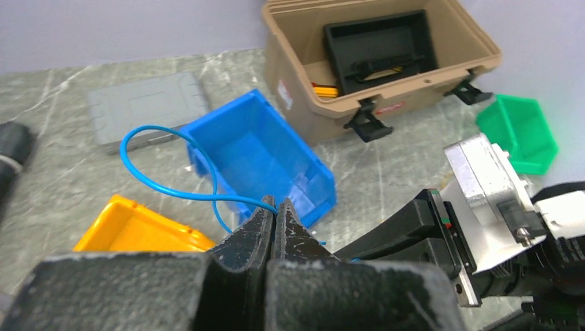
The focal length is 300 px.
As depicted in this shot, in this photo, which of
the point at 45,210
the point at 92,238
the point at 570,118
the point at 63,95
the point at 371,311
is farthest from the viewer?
the point at 570,118

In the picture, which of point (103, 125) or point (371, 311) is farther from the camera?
point (103, 125)

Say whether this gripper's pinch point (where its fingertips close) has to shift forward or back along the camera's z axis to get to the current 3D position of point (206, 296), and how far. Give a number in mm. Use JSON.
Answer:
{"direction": "back", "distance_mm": 112}

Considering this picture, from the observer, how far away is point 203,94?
22.49 inches

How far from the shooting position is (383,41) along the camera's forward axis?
0.691m

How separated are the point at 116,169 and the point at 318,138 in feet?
1.218

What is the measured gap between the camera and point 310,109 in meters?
0.501

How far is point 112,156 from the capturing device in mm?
528

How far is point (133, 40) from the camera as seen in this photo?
0.583 meters

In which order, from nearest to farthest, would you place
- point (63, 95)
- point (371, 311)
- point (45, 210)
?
point (371, 311), point (45, 210), point (63, 95)

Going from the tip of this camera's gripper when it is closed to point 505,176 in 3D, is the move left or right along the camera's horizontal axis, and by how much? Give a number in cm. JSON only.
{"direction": "right", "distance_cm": 11.4}

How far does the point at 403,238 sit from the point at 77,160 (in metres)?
0.549

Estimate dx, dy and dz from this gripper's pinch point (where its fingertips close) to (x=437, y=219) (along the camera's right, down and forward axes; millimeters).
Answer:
(103, 17, 48)

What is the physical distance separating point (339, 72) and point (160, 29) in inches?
14.35

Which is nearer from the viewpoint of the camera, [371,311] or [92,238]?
[371,311]

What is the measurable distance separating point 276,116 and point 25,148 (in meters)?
0.414

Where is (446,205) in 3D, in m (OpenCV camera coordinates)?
(0.107, 0.026, 0.204)

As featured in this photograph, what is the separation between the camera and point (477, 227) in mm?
177

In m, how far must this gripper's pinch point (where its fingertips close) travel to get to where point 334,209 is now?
0.438

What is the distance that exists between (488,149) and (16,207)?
2.048 feet

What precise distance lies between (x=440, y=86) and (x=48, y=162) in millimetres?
741

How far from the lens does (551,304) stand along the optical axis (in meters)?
0.235

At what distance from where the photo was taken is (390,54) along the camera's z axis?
702 millimetres

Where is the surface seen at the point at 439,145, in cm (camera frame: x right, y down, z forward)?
(34.7, -5.0, 69.5)

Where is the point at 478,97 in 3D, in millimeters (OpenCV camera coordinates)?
(361, -135, 570)

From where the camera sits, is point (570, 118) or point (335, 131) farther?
point (570, 118)

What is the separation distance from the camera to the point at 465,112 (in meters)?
0.760
